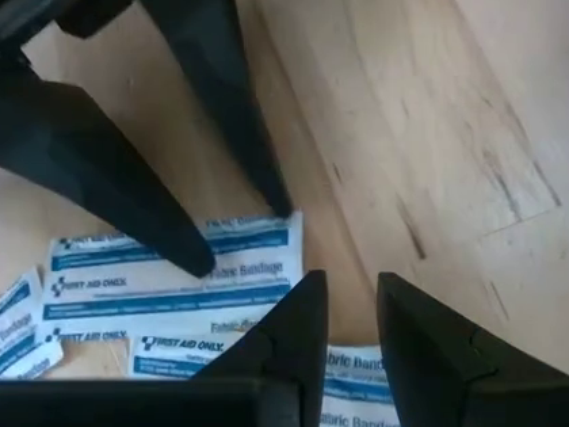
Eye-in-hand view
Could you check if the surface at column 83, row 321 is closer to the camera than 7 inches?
yes
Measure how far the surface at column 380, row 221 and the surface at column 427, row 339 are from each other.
approximately 2.5 inches
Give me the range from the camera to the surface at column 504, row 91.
approximately 4.9 inches
